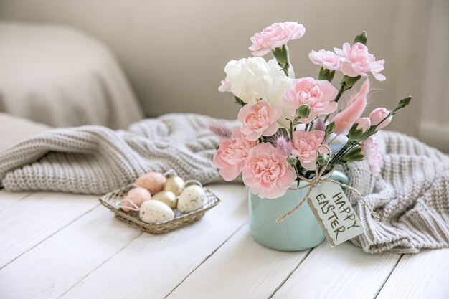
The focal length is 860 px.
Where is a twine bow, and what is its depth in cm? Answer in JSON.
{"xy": [320, 180], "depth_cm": 94.8}
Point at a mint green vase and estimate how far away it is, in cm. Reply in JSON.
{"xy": [291, 225], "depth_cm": 100.9}
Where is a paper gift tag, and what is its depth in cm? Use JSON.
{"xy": [334, 213], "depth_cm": 95.9}
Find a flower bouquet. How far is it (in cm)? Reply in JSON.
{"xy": [299, 122], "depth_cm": 92.7}
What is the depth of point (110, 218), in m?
1.11
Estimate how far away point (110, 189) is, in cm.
116.4
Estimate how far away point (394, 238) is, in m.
1.01
